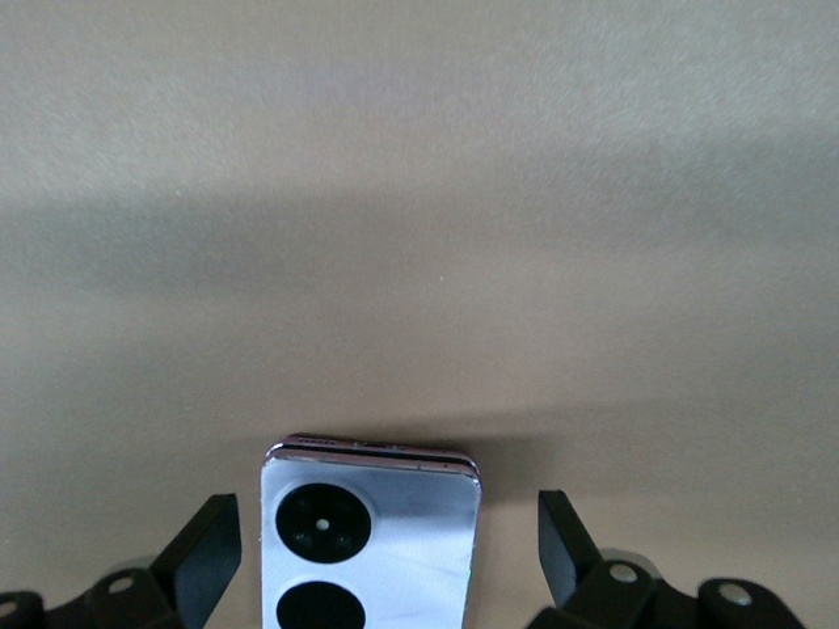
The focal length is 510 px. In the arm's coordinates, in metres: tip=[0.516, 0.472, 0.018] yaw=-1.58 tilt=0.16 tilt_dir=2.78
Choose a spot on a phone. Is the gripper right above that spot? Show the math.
Phone: pixel (371, 523)
Where the gripper would land: (389, 501)
Gap right in the image ≈ -0.006 m
Gap up in the image ≈ -0.008 m
Image right, in the arm's axes = (cos(yaw), sin(yaw)) = (cos(-1.58), sin(-1.58)) = (-0.009, -1.000)
Image up, in the arm's axes = (-sin(yaw), cos(yaw)) = (1.000, -0.009)
Move = gap right × image right + gap up × image up = -0.006 × (-0.009, -1.000) + (-0.008) × (1.000, -0.009) = (-0.008, 0.006) m
Goal = tip + move = (0.516, 0.472) + (-0.008, 0.006) = (0.508, 0.478) m
Distance to move = √((-0.008)² + 0.006²) = 0.010 m
Lined up (within 0.02 m)? 0.010 < 0.02, so yes
